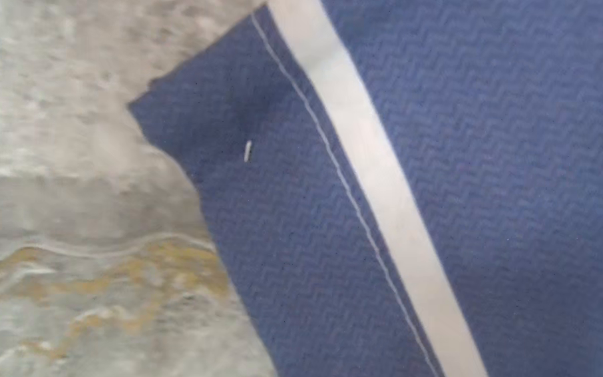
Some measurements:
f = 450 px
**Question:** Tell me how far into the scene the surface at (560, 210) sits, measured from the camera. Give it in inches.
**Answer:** approximately 3.3in

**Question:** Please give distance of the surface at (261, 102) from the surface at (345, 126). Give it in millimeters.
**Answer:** approximately 19mm

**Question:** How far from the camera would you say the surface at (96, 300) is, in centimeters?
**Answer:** approximately 11.9cm

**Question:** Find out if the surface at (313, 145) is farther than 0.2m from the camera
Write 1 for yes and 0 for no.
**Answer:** 0

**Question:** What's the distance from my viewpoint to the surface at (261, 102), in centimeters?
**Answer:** approximately 9.7cm

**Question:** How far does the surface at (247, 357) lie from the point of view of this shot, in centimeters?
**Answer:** approximately 11.0cm

